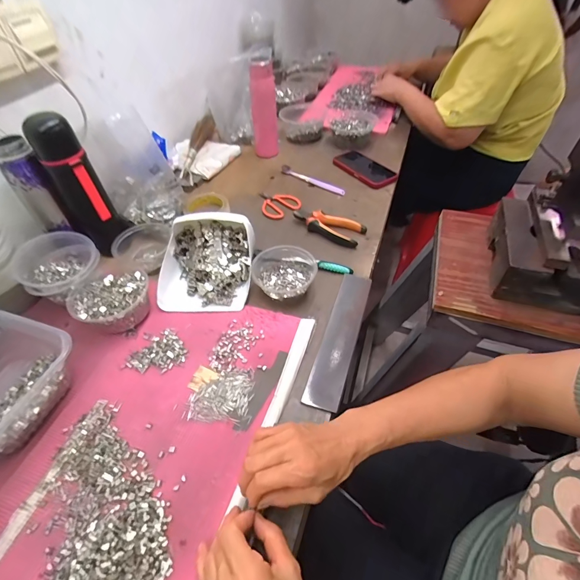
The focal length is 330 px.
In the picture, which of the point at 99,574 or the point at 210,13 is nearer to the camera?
the point at 99,574

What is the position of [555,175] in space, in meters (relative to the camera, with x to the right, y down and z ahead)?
(0.404, -0.174, 0.505)

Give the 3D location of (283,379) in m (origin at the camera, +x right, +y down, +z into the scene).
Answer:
(-0.009, 0.124, 0.460)

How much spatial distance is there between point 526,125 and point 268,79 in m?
0.724

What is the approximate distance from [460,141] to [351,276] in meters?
0.652

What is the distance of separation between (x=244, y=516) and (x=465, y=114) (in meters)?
1.003

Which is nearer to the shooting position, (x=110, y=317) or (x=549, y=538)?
(x=549, y=538)

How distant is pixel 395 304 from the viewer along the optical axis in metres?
1.047

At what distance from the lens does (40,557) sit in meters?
0.339

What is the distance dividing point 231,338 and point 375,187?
1.661 ft

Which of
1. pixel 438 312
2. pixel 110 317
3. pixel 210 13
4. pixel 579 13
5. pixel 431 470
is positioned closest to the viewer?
pixel 110 317

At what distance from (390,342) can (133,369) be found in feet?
3.204

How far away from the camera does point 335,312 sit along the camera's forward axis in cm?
52.6

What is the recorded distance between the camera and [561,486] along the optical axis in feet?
0.862

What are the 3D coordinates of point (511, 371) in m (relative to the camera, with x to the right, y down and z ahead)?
(0.250, 0.092, 0.375)

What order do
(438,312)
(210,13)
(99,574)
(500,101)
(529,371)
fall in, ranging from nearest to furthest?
(99,574) → (529,371) → (438,312) → (500,101) → (210,13)

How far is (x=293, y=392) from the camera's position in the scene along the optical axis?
457mm

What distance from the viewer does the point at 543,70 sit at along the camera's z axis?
2.752 feet

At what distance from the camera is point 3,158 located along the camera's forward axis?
514mm

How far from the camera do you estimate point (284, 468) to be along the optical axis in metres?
0.315

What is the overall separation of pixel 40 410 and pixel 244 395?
0.253 meters

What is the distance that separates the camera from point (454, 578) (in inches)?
15.06

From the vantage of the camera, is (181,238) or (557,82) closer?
(181,238)
